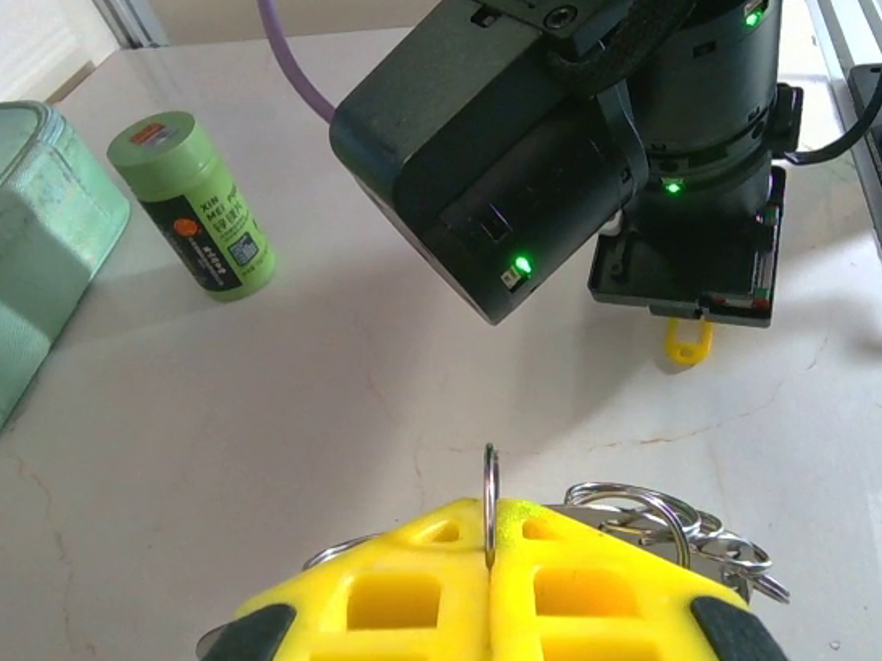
Best lateral move for the gripper to line up with the green cylinder @ column 165, row 155: left.
To get to the spot where the pale green case @ column 47, row 215 is, the green cylinder @ column 165, row 155 should go, by the camera's axes, 111mm left, 21mm down and 71mm forward.
